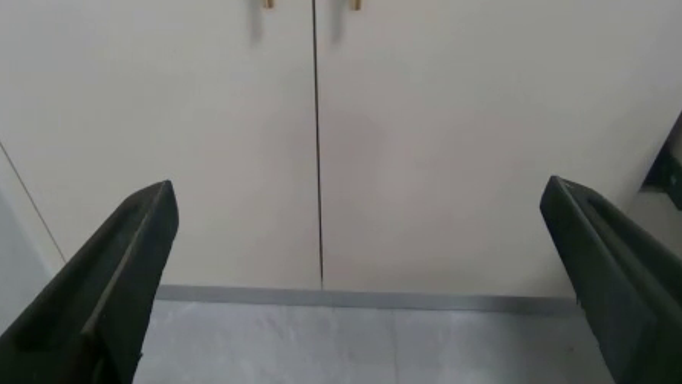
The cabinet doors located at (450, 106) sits 0.59 metres from the camera.
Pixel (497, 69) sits 0.55 metres from the camera.
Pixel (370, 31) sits 0.53 metres from the camera.
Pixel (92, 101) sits 0.59 metres from the camera.
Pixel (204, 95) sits 0.58 metres from the camera.
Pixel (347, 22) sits 0.52 metres from the camera.
